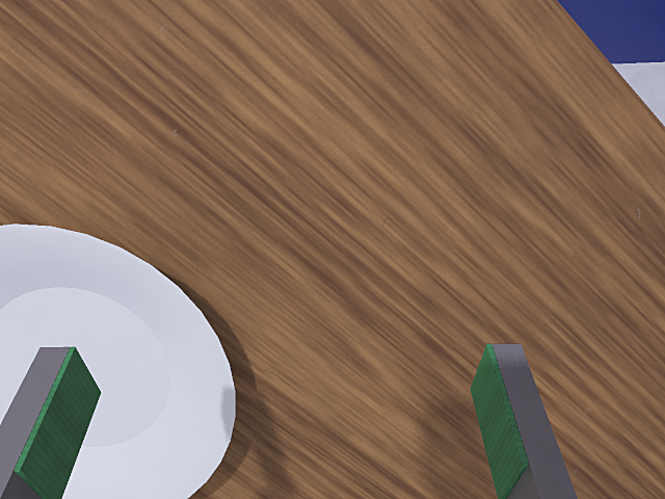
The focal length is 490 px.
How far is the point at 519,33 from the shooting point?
0.606 ft

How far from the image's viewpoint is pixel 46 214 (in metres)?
0.21

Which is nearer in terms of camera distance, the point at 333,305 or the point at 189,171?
the point at 189,171

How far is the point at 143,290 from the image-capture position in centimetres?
20.6

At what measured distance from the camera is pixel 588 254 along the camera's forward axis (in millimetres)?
214

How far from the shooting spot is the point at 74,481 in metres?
0.24

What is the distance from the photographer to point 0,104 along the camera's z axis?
0.19m

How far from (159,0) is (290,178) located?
0.266ft

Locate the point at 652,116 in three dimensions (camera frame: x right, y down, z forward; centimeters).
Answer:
(12.7, -5.3, 19.5)

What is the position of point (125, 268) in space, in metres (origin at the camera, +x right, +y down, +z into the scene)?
(-0.084, 0.008, 0.198)

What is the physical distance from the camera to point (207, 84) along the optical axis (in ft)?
0.63

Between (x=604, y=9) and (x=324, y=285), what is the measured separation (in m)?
0.74

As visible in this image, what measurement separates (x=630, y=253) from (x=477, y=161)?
3.18 inches

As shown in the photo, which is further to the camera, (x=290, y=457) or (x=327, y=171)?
(x=290, y=457)

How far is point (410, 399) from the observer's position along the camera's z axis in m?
0.24

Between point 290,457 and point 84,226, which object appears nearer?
point 84,226

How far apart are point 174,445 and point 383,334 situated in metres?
0.12

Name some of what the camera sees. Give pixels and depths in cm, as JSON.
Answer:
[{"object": "plate", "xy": [127, 353], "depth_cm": 22.7}]
